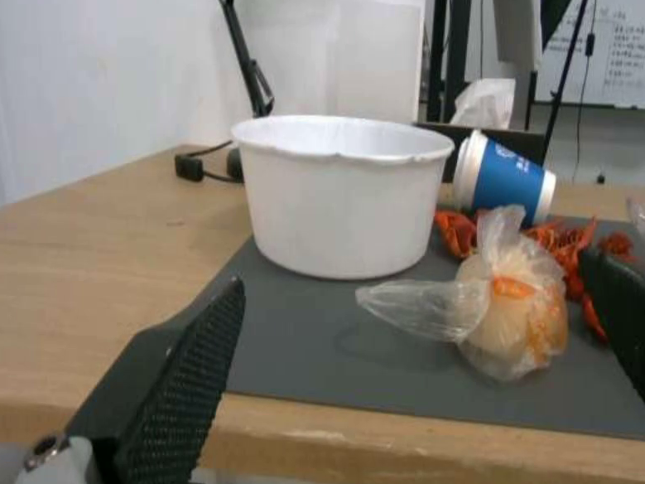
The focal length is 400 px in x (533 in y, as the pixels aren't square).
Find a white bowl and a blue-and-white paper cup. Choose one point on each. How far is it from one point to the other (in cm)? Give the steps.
White bowl: at (343, 189), depth ~ 34.1 cm
Blue-and-white paper cup: at (495, 176), depth ~ 52.8 cm
Difference in the image plane ~ 18.7 cm
Depth difference = 52.8 - 34.1 = 18.7 cm
Straight-line distance = sqrt(difference in the image plane**2 + depth difference**2) = sqrt(18.7**2 + 18.7**2) = 26.4 cm
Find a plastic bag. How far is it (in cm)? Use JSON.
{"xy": [503, 312], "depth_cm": 26.3}
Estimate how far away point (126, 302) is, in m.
0.324
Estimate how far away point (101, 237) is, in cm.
42.7
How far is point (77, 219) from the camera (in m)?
0.461
